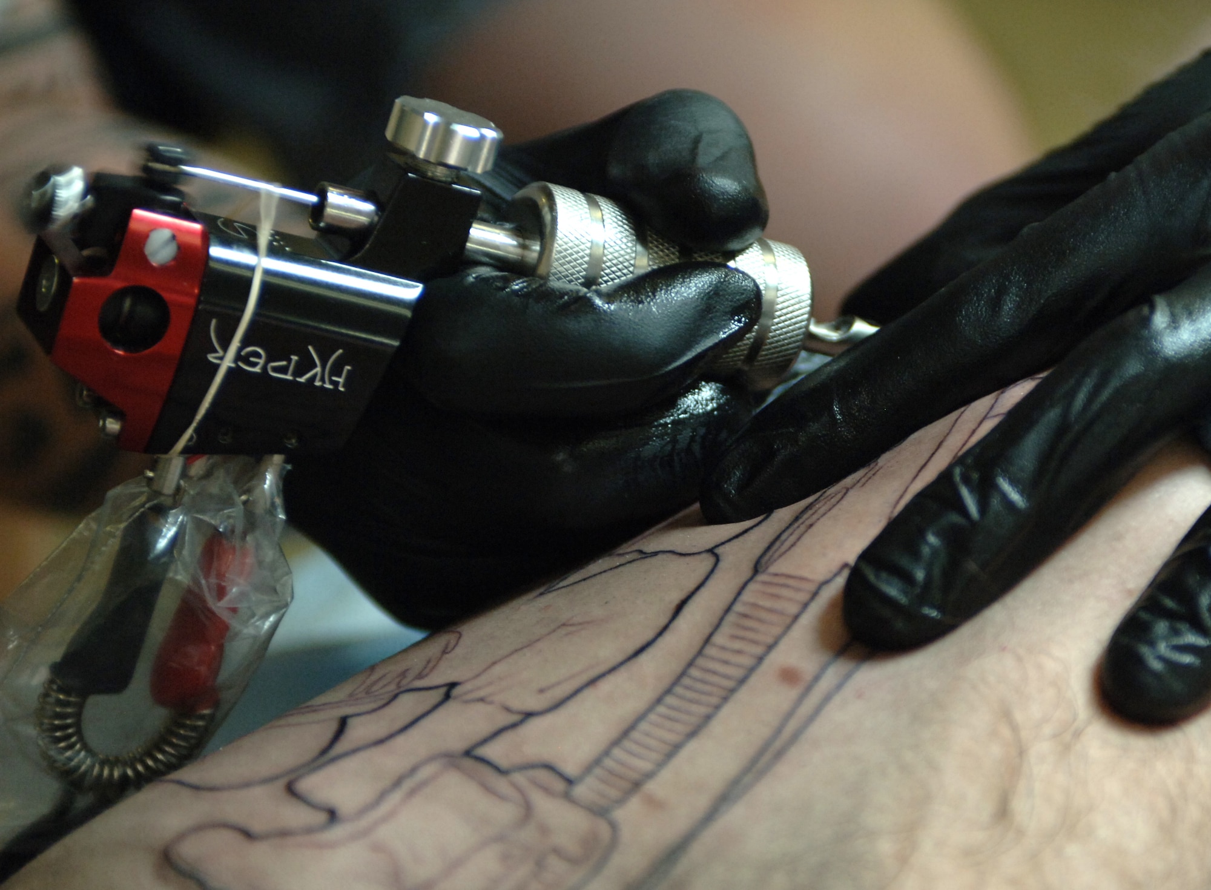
Is the silver cylinder at (637,250) farther from the camera than the coiled cord at (110,766), or is it the other way around? Answer: the silver cylinder
distance camera pixel (26,395)
I need it in metres. Answer: 0.238 metres
how far away is the coiled cord at (110,766) from pixel (573,36)
I need it in metres. Answer: 0.184 metres
I'd like to know the distance between pixel (26,395) and the silver cylinder at (637,250). I need it in metres. Answer: 0.120 metres
